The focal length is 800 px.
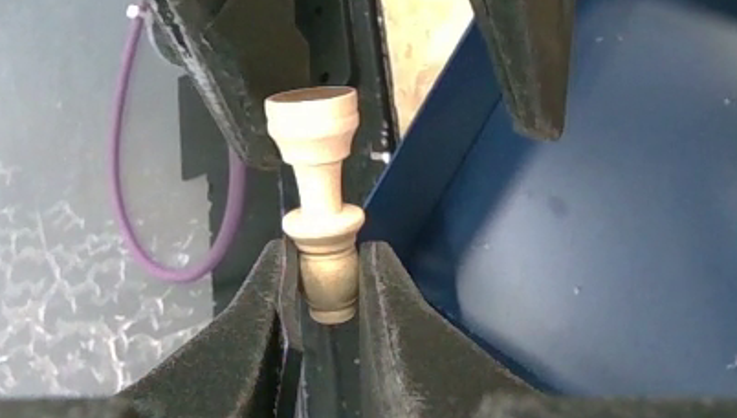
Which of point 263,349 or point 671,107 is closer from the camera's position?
point 263,349

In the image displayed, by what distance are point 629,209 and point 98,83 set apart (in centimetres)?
33.9

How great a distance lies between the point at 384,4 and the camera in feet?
1.35

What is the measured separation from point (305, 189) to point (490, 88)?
221mm

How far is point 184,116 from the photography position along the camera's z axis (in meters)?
0.46

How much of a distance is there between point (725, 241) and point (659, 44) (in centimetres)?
8.6

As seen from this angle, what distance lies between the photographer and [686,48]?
326mm

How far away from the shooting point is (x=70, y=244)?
47.9cm

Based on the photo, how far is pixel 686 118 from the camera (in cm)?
32.0

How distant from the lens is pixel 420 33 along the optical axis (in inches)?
15.59

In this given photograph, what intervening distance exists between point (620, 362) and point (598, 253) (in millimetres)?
43

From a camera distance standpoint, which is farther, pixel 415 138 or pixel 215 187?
pixel 215 187

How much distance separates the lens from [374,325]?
10.1 cm

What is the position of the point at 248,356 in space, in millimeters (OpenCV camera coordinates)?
(-13, 16, 89)

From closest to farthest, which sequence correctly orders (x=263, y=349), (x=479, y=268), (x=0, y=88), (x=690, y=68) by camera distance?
(x=263, y=349), (x=690, y=68), (x=479, y=268), (x=0, y=88)

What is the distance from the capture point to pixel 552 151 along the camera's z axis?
13.57 inches

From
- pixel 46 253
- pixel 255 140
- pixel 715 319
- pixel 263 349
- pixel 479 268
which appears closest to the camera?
pixel 263 349

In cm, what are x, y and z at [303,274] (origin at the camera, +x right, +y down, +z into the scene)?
(-1.2, 1.1, 14.3)

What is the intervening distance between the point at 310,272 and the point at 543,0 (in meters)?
0.06

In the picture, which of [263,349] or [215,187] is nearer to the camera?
[263,349]

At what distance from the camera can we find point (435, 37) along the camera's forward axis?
39.1 cm

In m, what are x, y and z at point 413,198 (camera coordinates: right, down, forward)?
(0.019, -0.005, 0.342)

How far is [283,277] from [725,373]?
0.750 feet
